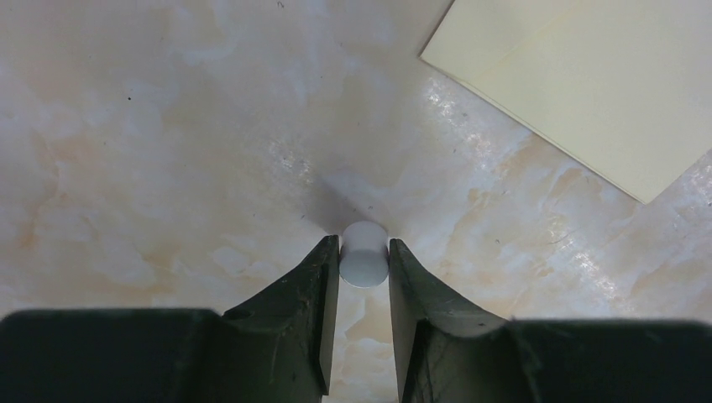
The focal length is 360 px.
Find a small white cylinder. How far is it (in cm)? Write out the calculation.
Pixel: (364, 249)
Endpoints: (363, 221), (363, 287)
Apparent size = 287 - 221 = 66 px
Physical size ≈ 2.7 cm
Distance = focal length * physical size / apparent size = 360 * 2.7 / 66 = 14.7 cm
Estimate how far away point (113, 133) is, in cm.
13.8
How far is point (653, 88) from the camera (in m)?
0.123
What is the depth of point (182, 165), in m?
0.143
